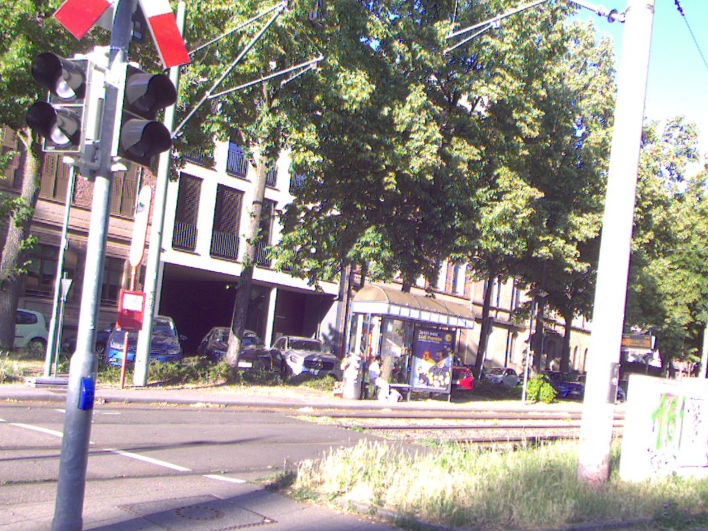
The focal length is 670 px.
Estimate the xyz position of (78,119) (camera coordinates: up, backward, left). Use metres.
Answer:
(0.83, -4.19, 1.64)

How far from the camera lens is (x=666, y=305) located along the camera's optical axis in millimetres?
41263

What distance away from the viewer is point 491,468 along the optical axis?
7142 mm

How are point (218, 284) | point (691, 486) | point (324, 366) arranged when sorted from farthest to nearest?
point (218, 284)
point (324, 366)
point (691, 486)

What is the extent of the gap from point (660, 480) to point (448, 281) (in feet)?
123

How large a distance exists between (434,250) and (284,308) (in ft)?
60.4

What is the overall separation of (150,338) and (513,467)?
382 inches

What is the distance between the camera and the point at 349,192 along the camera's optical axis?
22.5m

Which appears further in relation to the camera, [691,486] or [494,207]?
[494,207]

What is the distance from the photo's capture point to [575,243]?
23817 mm

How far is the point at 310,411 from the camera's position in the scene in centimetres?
1406

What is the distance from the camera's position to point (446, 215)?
1965cm

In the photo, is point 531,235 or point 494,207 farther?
point 531,235

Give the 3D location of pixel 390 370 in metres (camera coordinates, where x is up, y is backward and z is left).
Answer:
(-3.18, -20.88, -1.16)

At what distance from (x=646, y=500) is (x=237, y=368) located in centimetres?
1135

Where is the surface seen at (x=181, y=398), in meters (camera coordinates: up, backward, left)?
(-2.49, -12.94, 3.32)

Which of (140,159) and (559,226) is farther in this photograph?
(559,226)

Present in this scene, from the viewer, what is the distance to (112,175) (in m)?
4.30

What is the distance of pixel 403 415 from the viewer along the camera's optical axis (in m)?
15.7

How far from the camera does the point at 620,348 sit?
722cm

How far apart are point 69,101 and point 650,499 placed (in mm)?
6230

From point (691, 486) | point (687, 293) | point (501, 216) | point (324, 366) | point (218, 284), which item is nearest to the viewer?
point (691, 486)

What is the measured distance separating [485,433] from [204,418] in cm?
690
